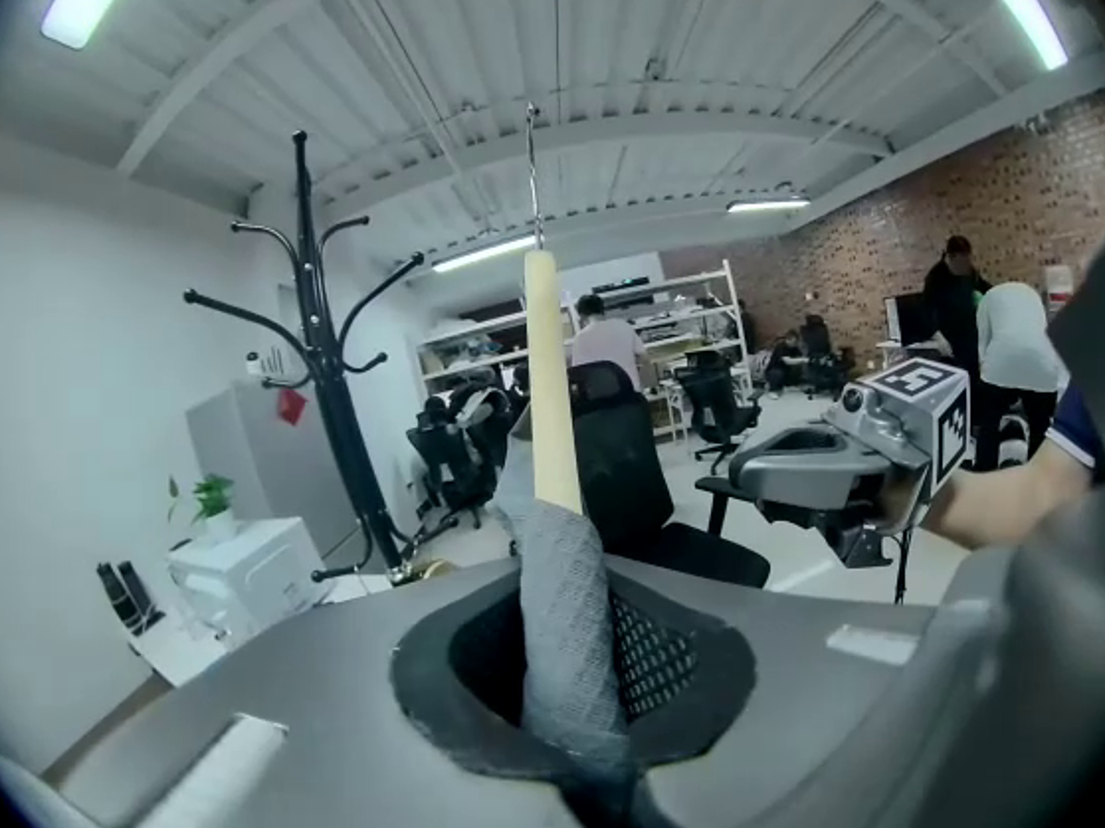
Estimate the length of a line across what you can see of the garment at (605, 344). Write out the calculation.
Real size ≈ 42.1 cm
Edges: (578, 334), (637, 357)
Size in the image = sqrt((637 - 578)^2 + (357 - 334)^2) = 63 px
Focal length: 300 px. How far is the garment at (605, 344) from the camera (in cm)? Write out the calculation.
Distance = focal length * real size / size in the image = 300 * 42.1 / 63 = 200.5 cm
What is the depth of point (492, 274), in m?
3.742
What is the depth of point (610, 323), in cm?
188.1
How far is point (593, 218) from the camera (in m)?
3.203
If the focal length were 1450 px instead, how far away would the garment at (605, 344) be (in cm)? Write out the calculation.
Distance = focal length * real size / size in the image = 1450 * 42.1 / 63 = 969.0 cm
